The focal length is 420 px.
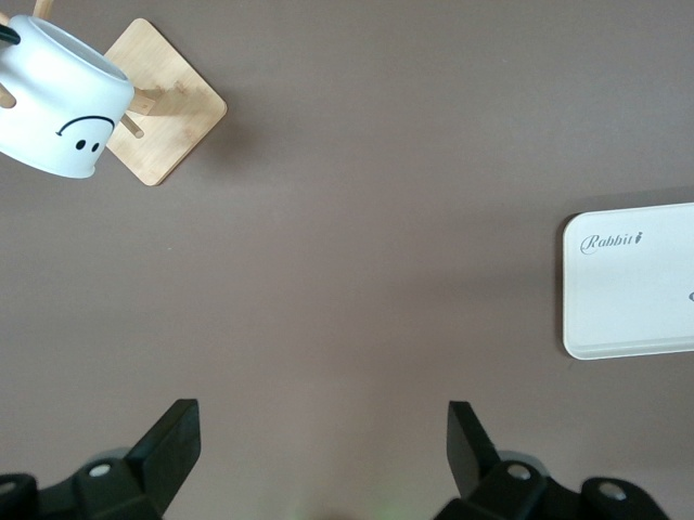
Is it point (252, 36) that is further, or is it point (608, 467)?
point (608, 467)

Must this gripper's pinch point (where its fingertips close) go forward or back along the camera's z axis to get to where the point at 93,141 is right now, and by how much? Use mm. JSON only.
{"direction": "forward", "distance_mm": 175}

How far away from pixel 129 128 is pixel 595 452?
793mm

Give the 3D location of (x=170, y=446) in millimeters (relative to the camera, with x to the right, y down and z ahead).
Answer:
(-54, 55, 126)

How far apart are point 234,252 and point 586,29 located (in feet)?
1.854

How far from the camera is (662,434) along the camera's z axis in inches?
25.81

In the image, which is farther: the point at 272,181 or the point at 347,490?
the point at 347,490

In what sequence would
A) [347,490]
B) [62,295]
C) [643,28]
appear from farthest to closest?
[347,490], [62,295], [643,28]

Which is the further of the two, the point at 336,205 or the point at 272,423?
the point at 272,423

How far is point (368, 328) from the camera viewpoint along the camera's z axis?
63.0cm

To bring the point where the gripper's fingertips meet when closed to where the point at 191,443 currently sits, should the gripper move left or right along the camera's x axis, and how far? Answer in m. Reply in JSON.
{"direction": "left", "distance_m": 0.044}

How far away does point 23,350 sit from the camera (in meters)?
0.644

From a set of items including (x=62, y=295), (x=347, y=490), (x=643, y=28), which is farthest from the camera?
(x=347, y=490)

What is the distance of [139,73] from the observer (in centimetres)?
56.1

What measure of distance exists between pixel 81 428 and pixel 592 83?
918 millimetres

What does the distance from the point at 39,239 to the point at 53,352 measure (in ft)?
0.576

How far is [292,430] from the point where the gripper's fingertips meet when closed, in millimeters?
544

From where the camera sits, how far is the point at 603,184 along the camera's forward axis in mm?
587

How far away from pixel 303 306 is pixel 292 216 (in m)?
0.134

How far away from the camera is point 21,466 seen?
0.682 m

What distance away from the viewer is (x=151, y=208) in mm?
603

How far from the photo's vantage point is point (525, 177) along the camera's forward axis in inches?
23.11

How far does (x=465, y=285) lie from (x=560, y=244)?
0.147 m

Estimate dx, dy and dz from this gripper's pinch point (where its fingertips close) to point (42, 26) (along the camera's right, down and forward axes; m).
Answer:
(-0.214, -0.236, 0.141)

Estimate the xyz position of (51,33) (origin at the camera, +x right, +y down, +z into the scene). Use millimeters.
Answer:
(-220, -171, 307)

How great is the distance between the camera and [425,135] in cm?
57.9

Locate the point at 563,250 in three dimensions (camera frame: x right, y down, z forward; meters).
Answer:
(0.306, -0.020, 0.602)
